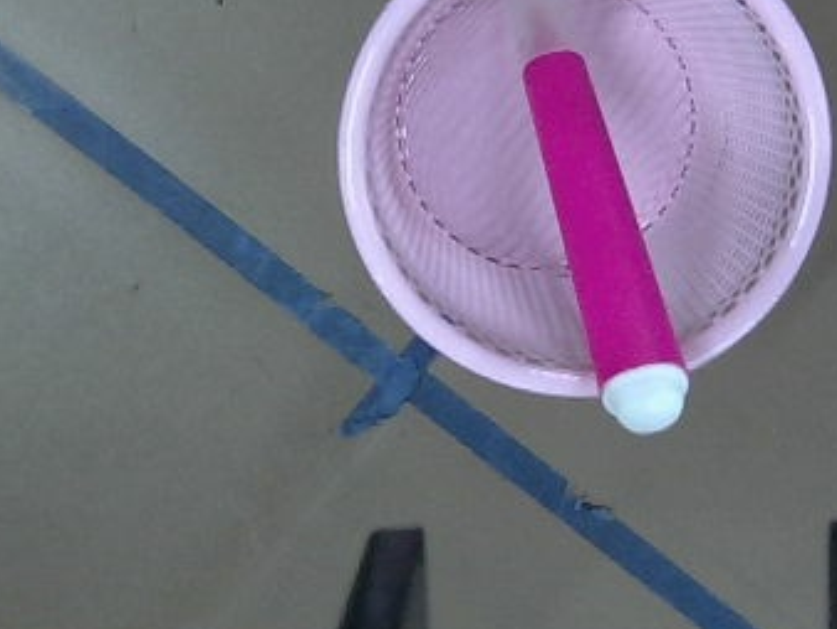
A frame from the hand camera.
Please say distance from gripper finger tip until the pen at (598, 226). Use cm.
7.4 cm
Estimate depth: the cup at (357, 159). Use cm.
20.7 cm
how much do we shift the wrist sideways to center the fingers on the cup at (357, 159)
Use cm.
left: 4.5 cm
